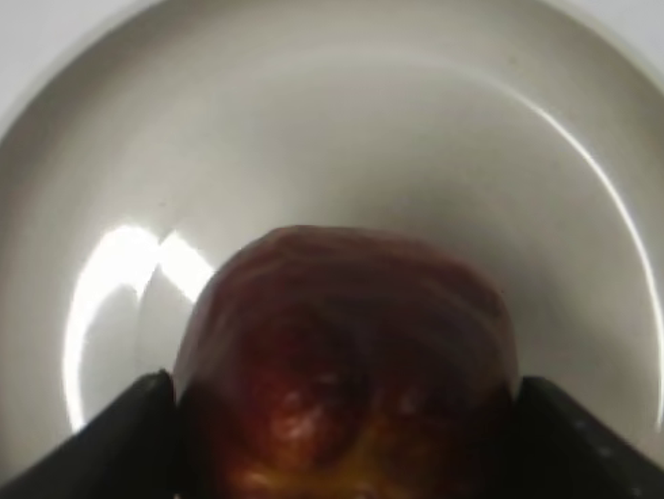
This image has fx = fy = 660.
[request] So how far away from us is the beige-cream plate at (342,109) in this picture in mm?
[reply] 190
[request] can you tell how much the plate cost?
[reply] No, the photo doesn't show the plate's price.
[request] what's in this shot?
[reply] A shiny dark red, rounded object that looks like a fruit sits between two black gripper fingers, with a glossy pale round plate behind it.
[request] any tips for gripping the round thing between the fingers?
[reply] Use a gentle but secure grip, since the surface looks smooth and could slip or bruise.
